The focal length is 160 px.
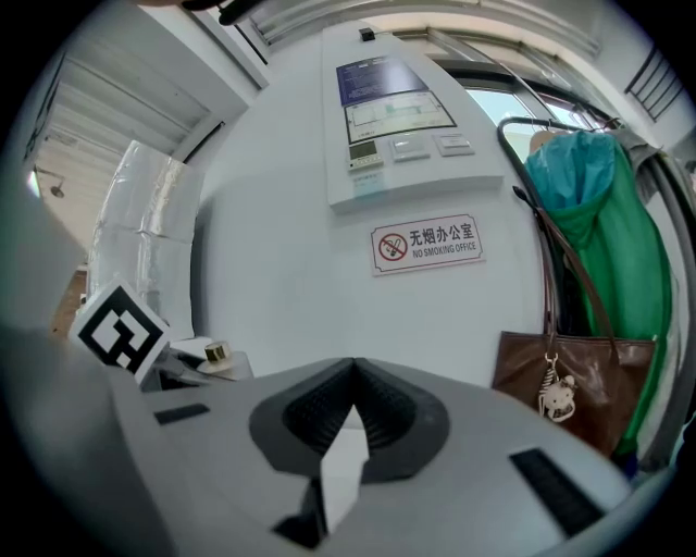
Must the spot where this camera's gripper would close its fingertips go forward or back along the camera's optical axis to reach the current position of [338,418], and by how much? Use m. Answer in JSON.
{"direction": "back", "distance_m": 0.024}

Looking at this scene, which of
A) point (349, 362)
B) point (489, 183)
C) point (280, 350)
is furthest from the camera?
point (280, 350)

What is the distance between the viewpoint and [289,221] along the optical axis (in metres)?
0.448

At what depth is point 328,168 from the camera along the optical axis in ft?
1.260

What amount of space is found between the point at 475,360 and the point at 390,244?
1.064ft

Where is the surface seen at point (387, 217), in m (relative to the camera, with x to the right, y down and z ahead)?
(0.084, -0.144, 0.375)

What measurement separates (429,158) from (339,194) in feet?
0.747

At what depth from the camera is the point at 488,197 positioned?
1.009ft

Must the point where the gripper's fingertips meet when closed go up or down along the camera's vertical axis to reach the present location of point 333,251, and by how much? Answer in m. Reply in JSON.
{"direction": "up", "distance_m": 0.116}

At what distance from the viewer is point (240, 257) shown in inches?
19.19

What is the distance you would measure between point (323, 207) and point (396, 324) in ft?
1.153

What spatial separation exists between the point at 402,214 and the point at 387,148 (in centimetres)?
17.5

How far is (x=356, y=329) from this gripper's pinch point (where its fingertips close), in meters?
0.269

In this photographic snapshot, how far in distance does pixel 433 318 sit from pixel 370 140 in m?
0.460

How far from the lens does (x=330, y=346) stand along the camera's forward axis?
0.378 m

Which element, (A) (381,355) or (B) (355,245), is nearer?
(A) (381,355)

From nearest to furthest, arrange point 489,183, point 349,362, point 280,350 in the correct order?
point 349,362
point 489,183
point 280,350

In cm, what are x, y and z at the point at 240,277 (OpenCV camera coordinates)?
(-36.6, 0.3, 47.7)

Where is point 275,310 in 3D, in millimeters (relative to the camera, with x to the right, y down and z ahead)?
(-214, 93, 427)

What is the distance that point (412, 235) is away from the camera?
0.354 metres

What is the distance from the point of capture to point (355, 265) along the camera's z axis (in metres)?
0.384

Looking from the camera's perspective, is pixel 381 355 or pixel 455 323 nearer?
pixel 455 323

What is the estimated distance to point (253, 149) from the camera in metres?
0.558

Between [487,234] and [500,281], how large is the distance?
0.109m

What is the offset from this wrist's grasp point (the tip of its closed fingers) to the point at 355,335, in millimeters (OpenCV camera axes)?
(12, 82, 259)

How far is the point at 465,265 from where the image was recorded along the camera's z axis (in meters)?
0.315

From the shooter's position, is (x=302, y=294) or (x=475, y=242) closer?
(x=475, y=242)
